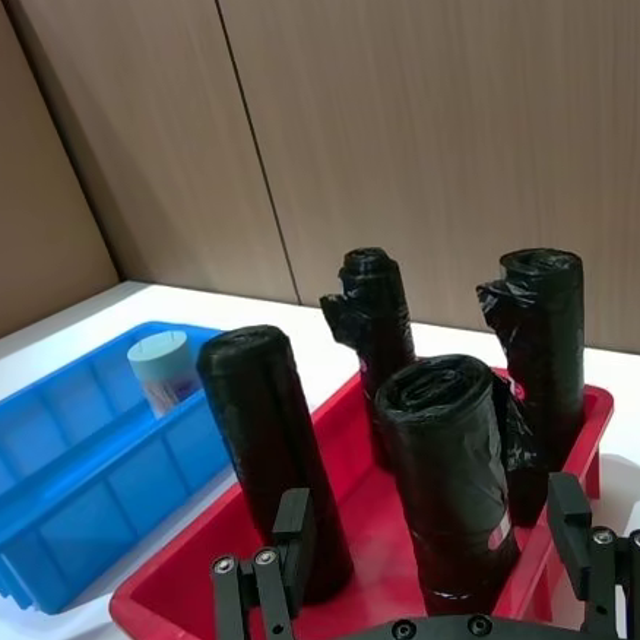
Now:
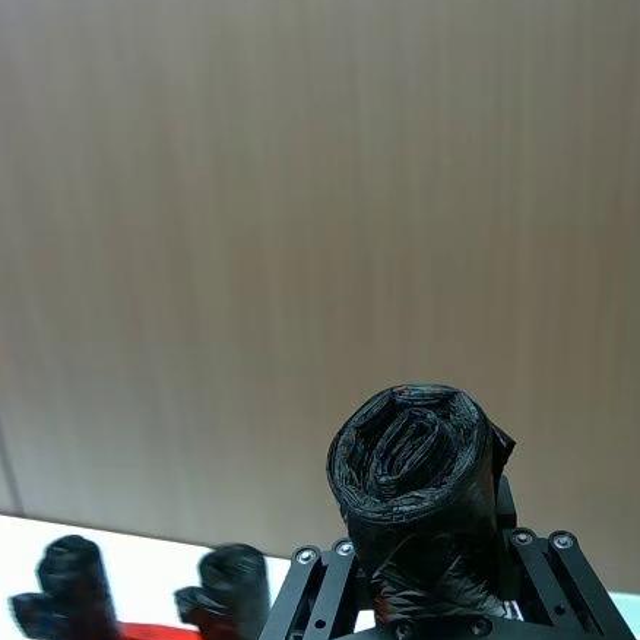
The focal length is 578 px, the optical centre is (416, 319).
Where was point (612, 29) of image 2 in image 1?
out of view
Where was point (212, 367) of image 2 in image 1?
[479, 124]
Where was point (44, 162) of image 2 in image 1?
out of view
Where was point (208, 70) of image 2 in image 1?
out of view
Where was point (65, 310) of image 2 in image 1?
[331, 83]
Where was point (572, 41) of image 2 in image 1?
out of view
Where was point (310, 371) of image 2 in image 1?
[592, 112]
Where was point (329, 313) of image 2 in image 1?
[621, 29]
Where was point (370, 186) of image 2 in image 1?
out of view
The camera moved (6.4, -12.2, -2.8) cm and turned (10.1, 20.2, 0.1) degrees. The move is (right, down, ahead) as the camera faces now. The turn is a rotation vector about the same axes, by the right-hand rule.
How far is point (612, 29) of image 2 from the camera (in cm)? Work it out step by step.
In image 1: out of view, so can't triangulate
Estimated depth ≈ 36.9 cm
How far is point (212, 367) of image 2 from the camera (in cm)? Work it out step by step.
In image 1: (479, 124)
Lens distortion: small
With the camera's turn undone = (479, 124) rotated by (-10.1, -20.2, -0.1) degrees = (273, 230)
Disparity in y = 230 - 367 = -137 px
Pixels from centre = 230 - 319 = -89 px
Depth = (focal length * move down - pixels from centre * move ahead) / disparity = (578 * (-12.2) - (-89) * (-2.8)) / (-137) = (-7051.6 - 249.2) / (-137) = -7300.8 / (-137) = 53.3 cm
